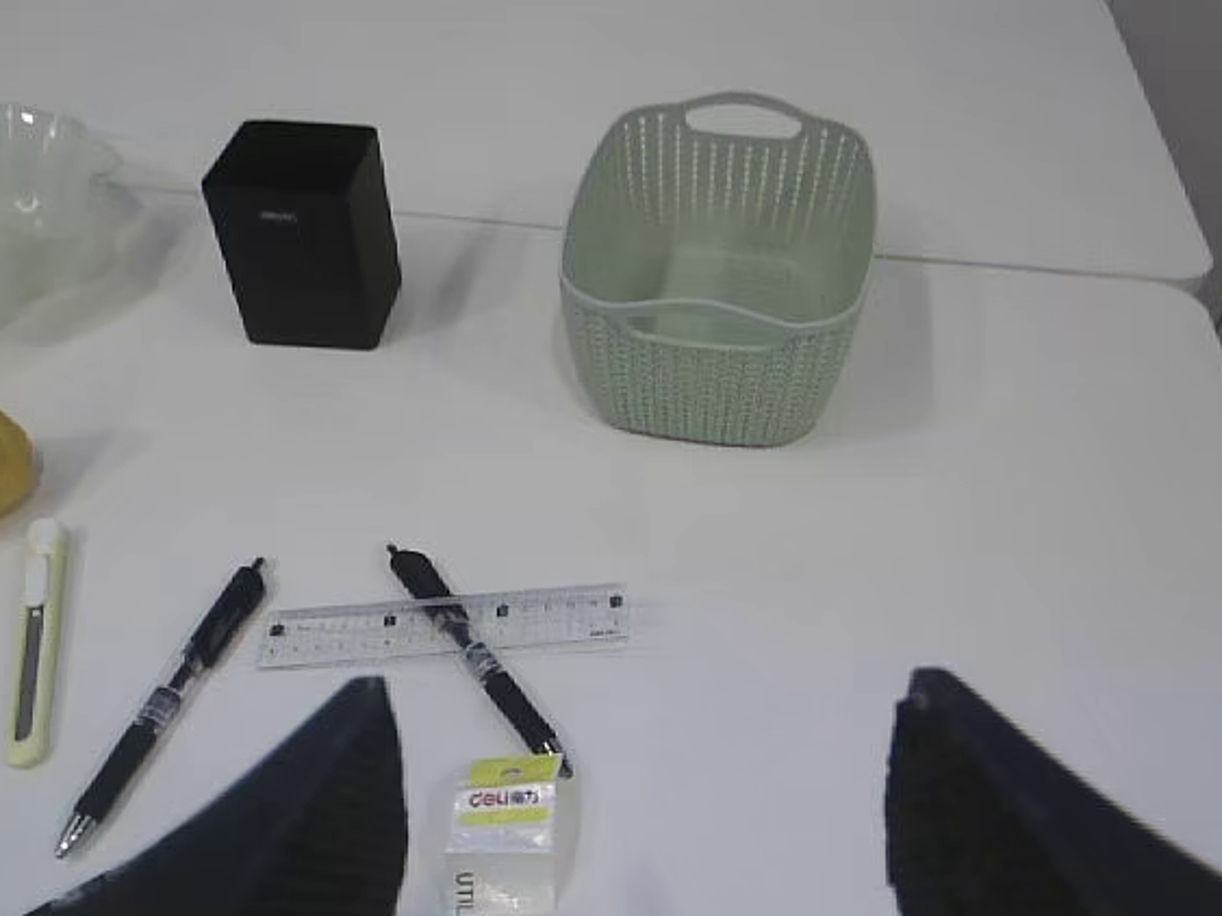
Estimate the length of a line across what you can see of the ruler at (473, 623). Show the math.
Actual span: about 16.0 cm
Edges: (261, 642), (627, 610)
Span in pixels = sqrt((627 - 261)^2 + (642 - 610)^2) = 367 px
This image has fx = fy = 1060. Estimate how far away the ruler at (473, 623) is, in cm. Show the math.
Depth = focal length * actual span / span in pixels = 1060 * 16.0 / 367 = 46.2 cm
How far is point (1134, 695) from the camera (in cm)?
45.6
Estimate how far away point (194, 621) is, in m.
0.477
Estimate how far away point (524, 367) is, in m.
0.603
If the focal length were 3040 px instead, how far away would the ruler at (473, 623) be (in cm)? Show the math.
Depth = focal length * actual span / span in pixels = 3040 * 16.0 / 367 = 132.5 cm
